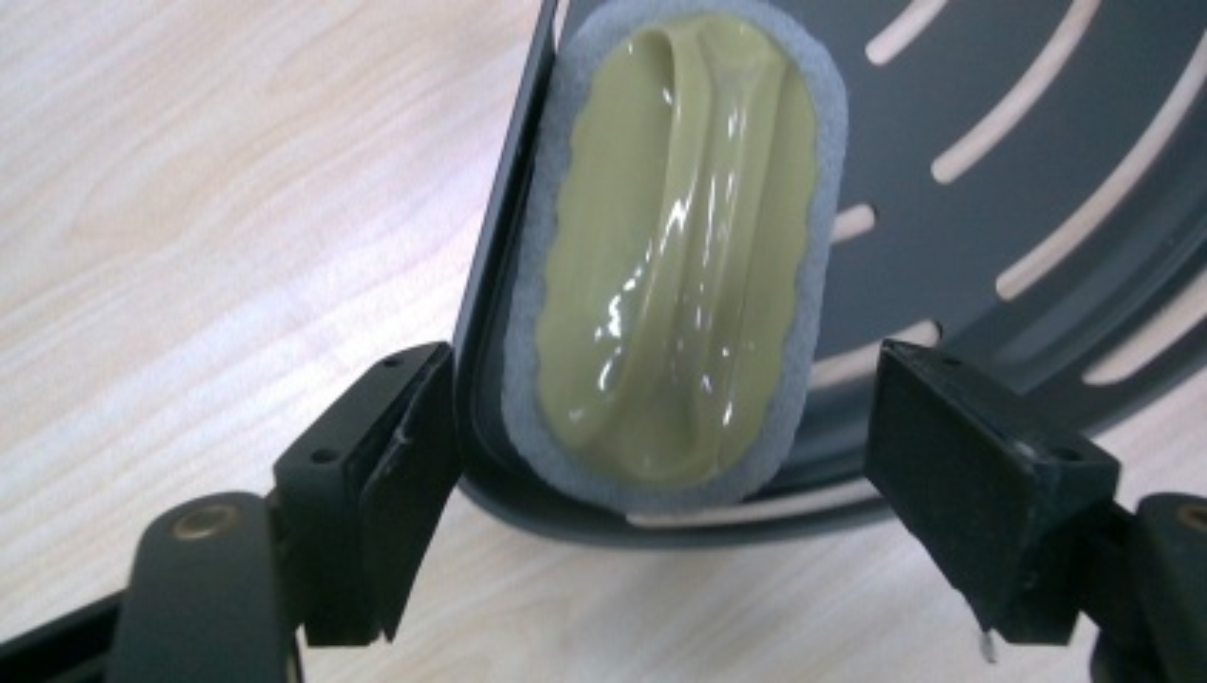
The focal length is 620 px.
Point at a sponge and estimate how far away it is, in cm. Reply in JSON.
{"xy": [659, 342], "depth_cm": 14.0}
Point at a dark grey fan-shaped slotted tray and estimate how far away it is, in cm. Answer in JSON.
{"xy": [915, 271], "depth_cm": 18.6}
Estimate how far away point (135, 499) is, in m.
0.178
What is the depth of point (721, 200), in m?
0.140
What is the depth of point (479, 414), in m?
0.170
